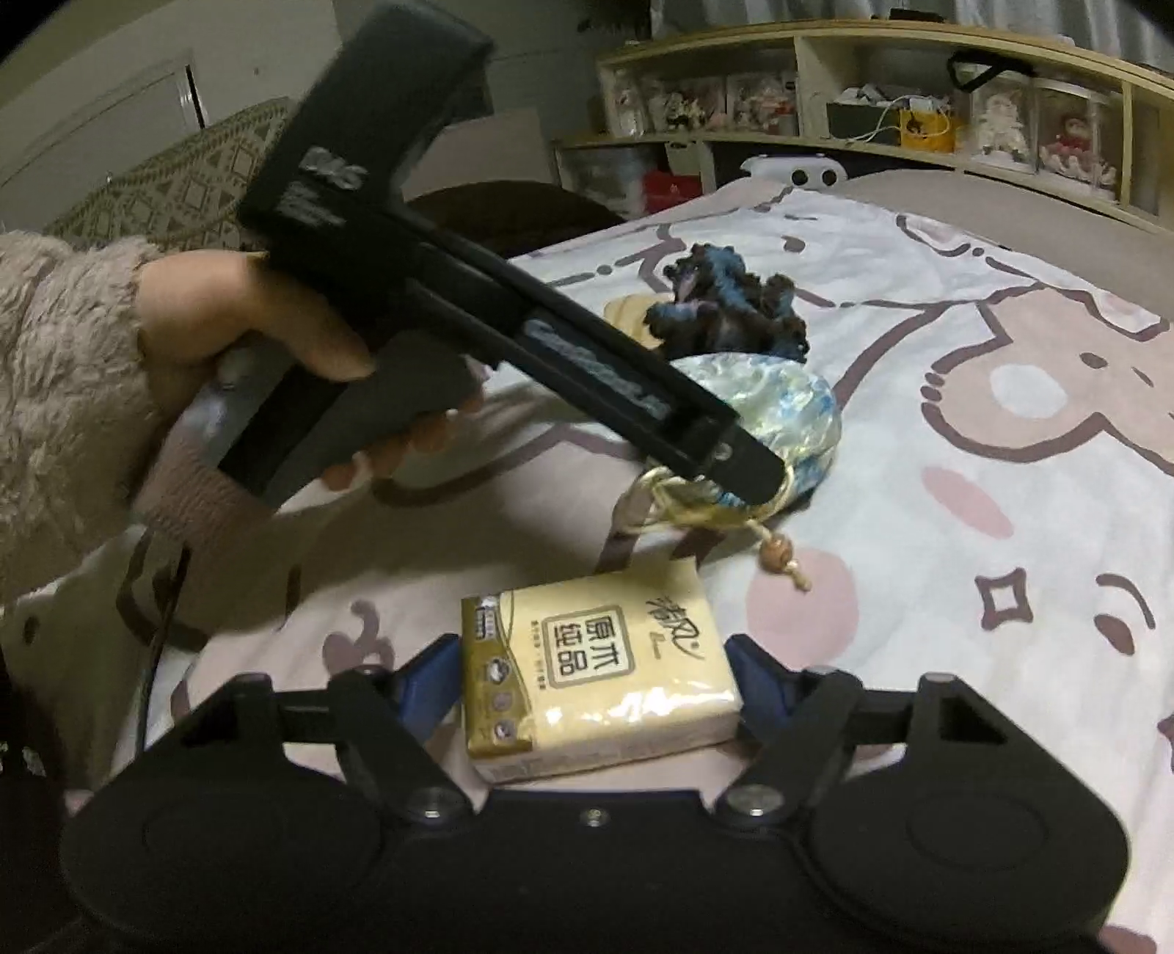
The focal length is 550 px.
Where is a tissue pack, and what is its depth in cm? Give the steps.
Location: (599, 679)
Edge pixels: (462, 699), (724, 644)
Size in the image = √((724 - 462)² + (699 - 644)²) = 268 px
Real size ≈ 6.1 cm
Distance from the camera = focal length · real size / size in the image = 550 · 6.1 / 268 = 12.5 cm
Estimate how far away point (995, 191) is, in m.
0.600
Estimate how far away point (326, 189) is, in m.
0.095
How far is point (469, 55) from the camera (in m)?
0.090
